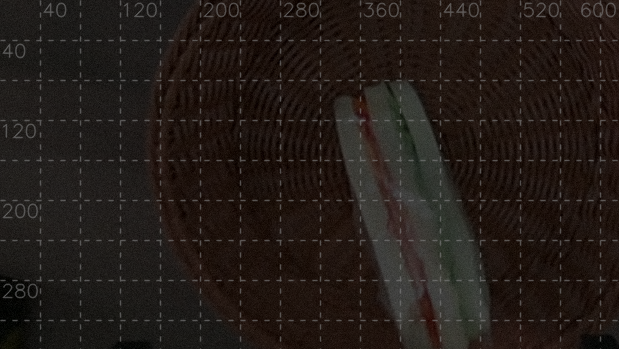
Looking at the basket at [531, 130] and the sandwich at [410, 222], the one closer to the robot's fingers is the sandwich.
